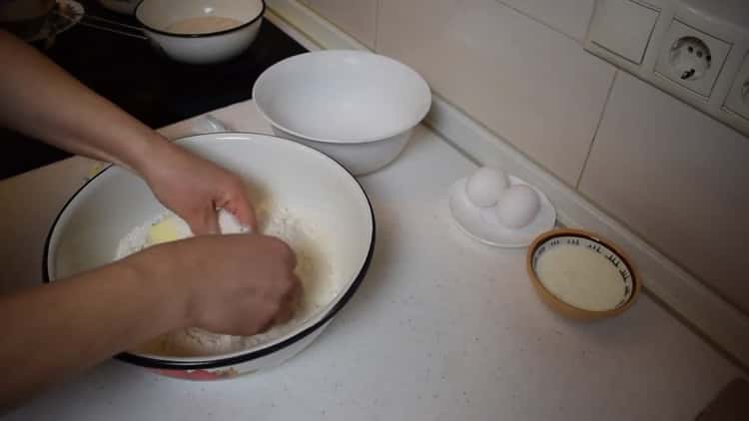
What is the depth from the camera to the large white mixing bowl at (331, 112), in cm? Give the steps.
Opposite edges: (262, 72), (406, 145)
Physical size parallel to the image plane ≈ 25.1 cm
Size in pixels = √((406 - 262)² + (145 - 72)²) = 161 px
Focal length ≈ 590 px
Distance from the camera = focal length × physical size / size in pixels = 590 × 25.1 / 161 = 92.0 cm
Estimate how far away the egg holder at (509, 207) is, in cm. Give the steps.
Opposite edges: (449, 208), (554, 208)
Physical size parallel to the image plane ≈ 13.6 cm
Size in pixels = 554 - 449 = 105 px
Distance from the camera = focal length × physical size / size in pixels = 590 × 13.6 / 105 = 76.4 cm
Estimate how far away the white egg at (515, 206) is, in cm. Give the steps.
Opposite edges: (519, 183), (519, 228)
Physical size parallel to the image plane ≈ 5.7 cm
Size in pixels = 228 - 183 = 45 px
Distance from the camera = focal length × physical size / size in pixels = 590 × 5.7 / 45 = 74.7 cm
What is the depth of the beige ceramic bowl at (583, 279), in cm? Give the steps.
Opposite edges: (527, 273), (638, 273)
Physical size parallel to the image plane ≈ 12.5 cm
Size in pixels = 638 - 527 = 111 px
Distance from the camera = focal length × physical size / size in pixels = 590 × 12.5 / 111 = 66.4 cm
